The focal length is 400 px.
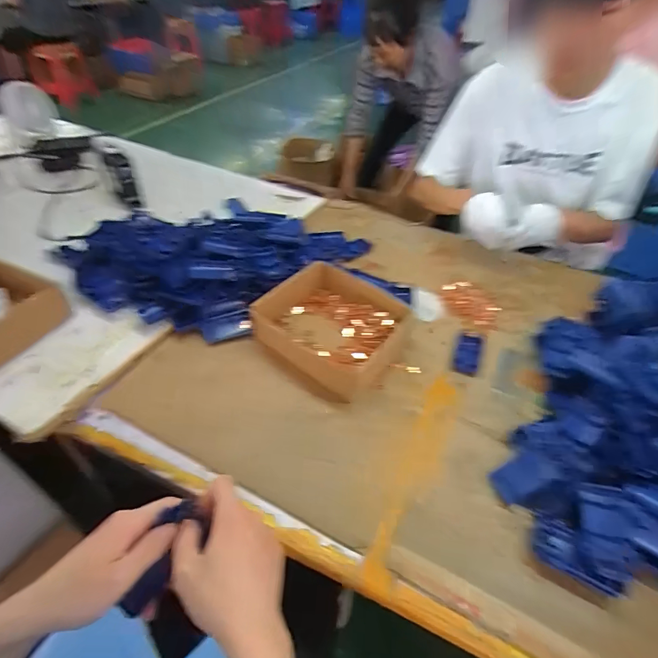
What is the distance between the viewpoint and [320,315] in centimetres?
73.1

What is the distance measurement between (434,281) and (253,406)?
48.7 cm

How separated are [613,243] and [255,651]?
1.611 m

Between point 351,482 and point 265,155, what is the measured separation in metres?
2.411

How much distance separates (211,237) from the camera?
772 millimetres

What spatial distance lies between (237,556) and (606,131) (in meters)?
0.994

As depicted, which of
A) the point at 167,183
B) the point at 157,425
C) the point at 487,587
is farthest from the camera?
the point at 167,183

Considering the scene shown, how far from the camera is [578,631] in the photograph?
41.7cm

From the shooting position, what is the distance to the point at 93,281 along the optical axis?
27.36 inches

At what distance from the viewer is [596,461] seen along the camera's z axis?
500mm

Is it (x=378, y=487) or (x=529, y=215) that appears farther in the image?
(x=529, y=215)

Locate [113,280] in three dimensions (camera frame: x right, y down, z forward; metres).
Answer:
(-0.371, -0.084, 0.688)

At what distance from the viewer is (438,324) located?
0.722 m

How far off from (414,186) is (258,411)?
72.0 cm

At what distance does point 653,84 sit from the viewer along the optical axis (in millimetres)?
737

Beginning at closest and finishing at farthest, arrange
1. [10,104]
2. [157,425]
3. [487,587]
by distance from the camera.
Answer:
[487,587], [157,425], [10,104]

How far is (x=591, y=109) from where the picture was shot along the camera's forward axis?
31.28 inches

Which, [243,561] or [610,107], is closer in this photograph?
[243,561]

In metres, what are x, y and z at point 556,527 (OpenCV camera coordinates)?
(0.269, 0.234, 0.472)

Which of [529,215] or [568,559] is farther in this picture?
[529,215]

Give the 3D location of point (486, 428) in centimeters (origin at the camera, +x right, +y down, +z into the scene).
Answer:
(22.9, 14.5, 58.1)

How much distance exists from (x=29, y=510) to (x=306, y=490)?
0.684 m

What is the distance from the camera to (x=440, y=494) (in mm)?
514
